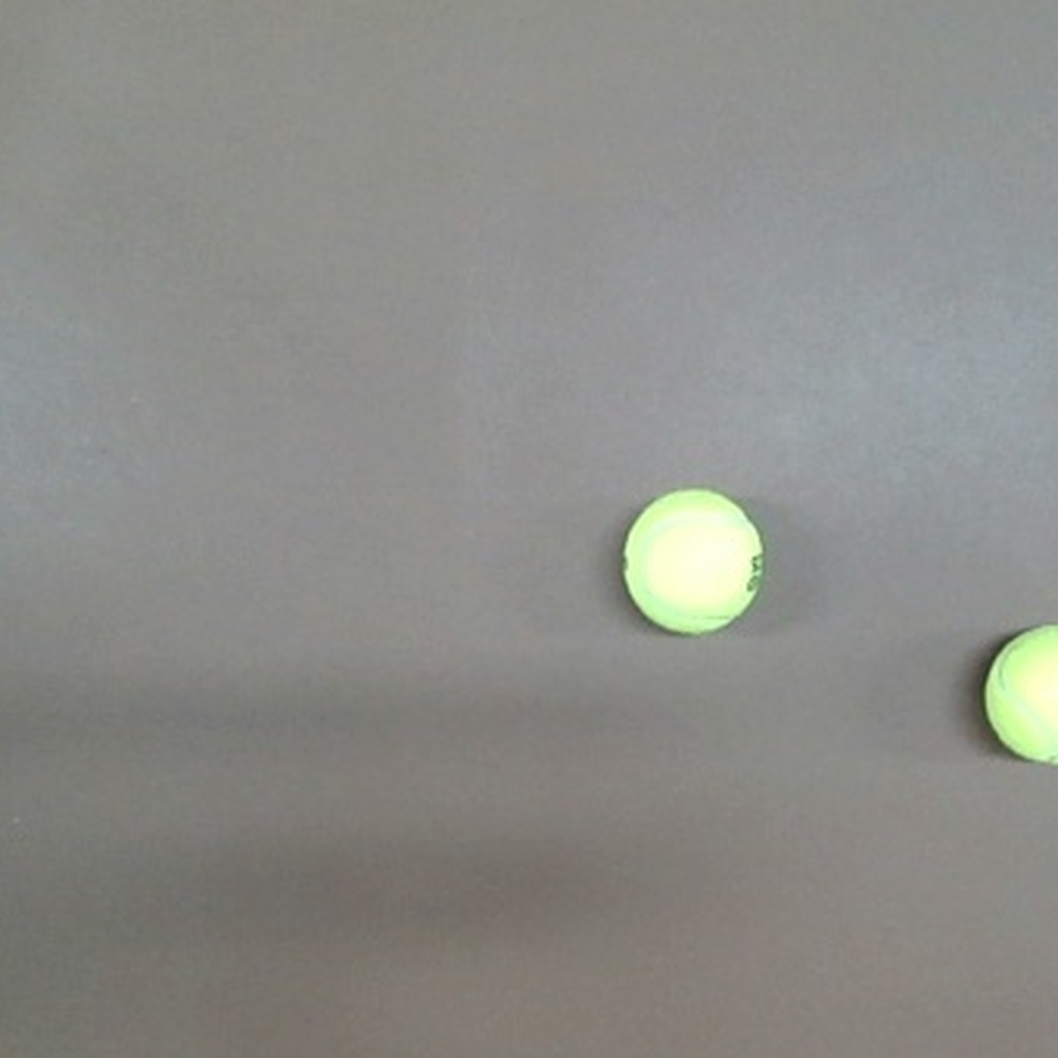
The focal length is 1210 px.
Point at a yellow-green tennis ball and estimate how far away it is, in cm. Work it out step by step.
Location: (692, 543)
Opposite edges: (692, 490), (692, 633)
Size in the image = 633 − 490 = 143 px
True size ≈ 6.8 cm
Distance from the camera = focal length × true size ÷ size in the image = 1210 × 6.8 ÷ 143 = 57.5 cm
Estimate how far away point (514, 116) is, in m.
0.590
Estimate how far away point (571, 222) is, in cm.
59.7
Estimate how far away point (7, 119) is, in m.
0.600
